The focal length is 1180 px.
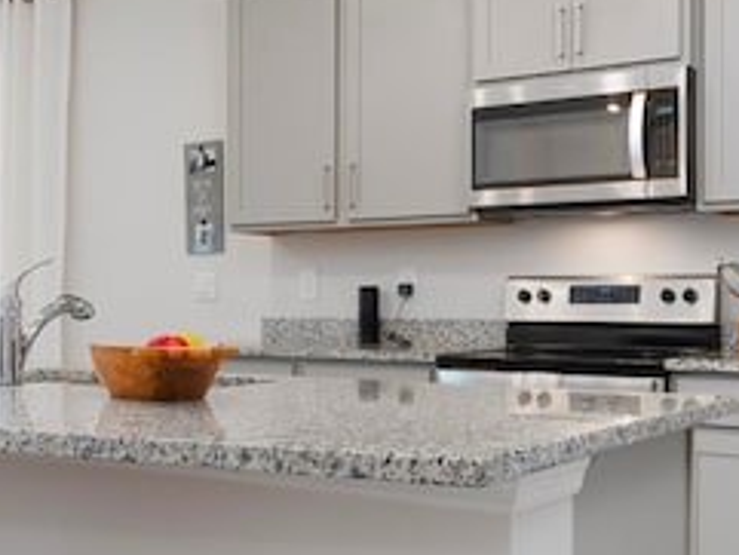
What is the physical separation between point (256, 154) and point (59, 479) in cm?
271

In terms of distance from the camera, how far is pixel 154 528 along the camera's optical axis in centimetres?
165

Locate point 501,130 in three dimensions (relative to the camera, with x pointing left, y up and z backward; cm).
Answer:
(-42, 47, -374)

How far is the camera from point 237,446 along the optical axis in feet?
4.16

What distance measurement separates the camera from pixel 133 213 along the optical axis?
5.15 m

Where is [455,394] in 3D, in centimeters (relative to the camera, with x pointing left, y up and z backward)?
(-13, -18, -180)

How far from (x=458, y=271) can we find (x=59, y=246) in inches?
78.6

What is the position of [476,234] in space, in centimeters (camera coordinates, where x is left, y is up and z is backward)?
(-38, 15, -420)

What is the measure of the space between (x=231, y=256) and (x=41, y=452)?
3.47 metres

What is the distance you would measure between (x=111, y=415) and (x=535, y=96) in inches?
93.3

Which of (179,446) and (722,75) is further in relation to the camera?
(722,75)

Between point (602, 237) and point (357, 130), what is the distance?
3.01 ft

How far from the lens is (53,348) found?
17.0 feet

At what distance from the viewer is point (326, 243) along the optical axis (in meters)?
4.59

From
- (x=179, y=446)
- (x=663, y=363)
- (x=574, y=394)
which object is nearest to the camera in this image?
(x=179, y=446)

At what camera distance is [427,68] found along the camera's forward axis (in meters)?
3.94

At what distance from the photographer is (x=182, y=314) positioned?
4992 millimetres

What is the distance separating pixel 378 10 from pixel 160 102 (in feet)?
4.56

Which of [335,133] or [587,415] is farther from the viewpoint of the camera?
[335,133]

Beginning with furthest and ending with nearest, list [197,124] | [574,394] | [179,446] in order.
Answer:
[197,124] > [574,394] > [179,446]

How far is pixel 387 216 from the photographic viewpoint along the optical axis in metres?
4.05

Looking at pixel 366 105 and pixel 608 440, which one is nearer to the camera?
pixel 608 440

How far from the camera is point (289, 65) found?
425 centimetres
